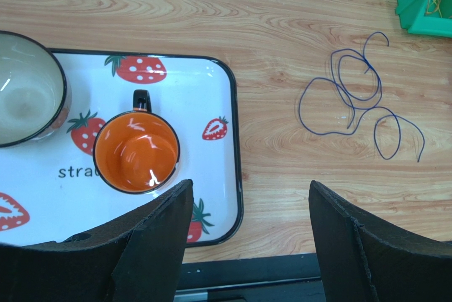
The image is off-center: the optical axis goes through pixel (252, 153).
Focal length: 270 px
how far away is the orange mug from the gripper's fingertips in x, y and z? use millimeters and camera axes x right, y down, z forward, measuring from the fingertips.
(-153, -24, 209)
